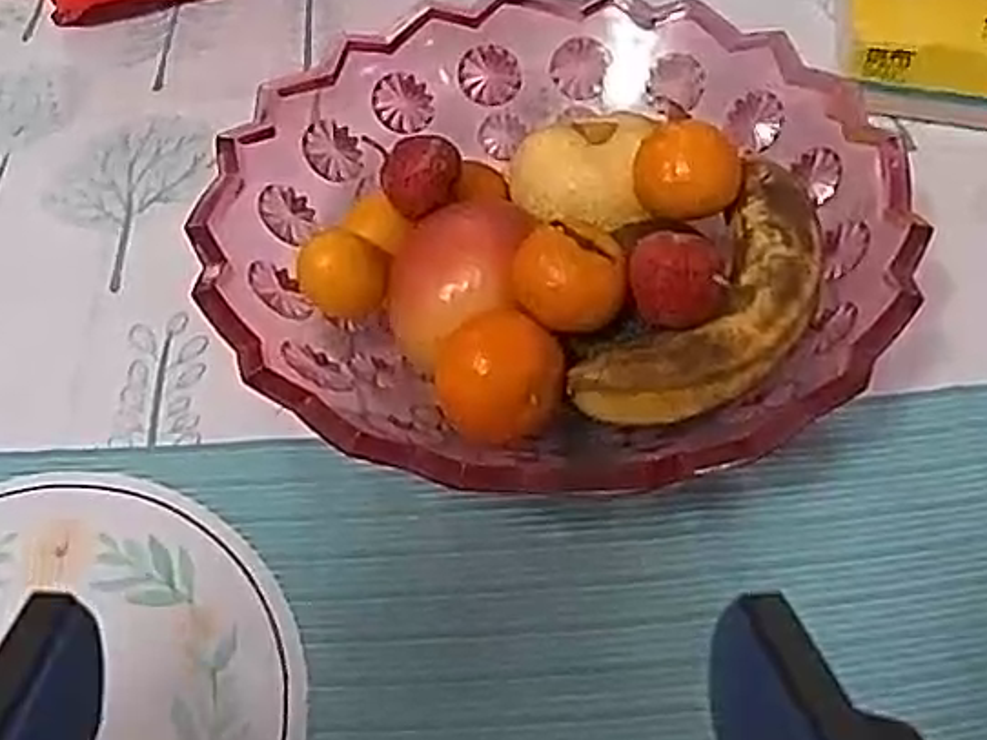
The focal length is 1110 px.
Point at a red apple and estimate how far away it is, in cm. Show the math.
Pixel: (456, 257)
Opposite edges: (390, 324), (522, 213)
Span in pixels = sqrt((522 - 390)**2 + (324 - 213)**2) = 172 px
True span ~ 6.3 cm
Depth = focal length * true span / span in pixels = 1110 * 6.3 / 172 = 40.7 cm
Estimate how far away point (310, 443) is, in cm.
42.8
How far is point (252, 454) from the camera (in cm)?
42.8
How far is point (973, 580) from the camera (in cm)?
35.2
